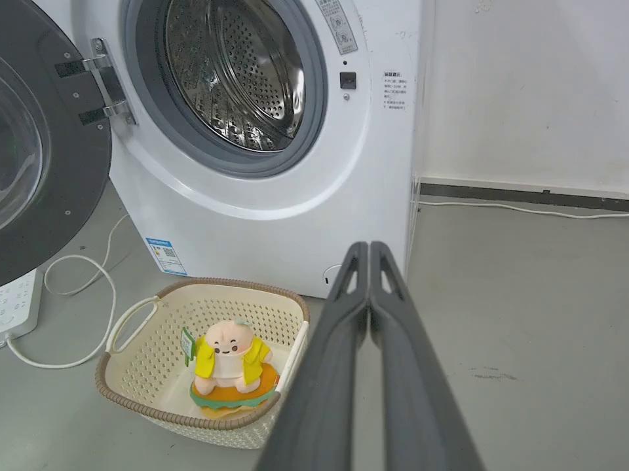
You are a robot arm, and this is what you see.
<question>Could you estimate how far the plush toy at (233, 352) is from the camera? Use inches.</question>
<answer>Approximately 19.6 in.</answer>
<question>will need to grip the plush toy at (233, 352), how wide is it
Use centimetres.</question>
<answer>Approximately 11.3 cm.</answer>
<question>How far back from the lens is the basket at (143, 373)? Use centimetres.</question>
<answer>Approximately 53.4 cm.</answer>
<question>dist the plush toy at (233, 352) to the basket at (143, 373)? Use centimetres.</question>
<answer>Approximately 18.5 cm.</answer>
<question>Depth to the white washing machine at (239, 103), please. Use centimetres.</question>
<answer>Approximately 85.5 cm.</answer>
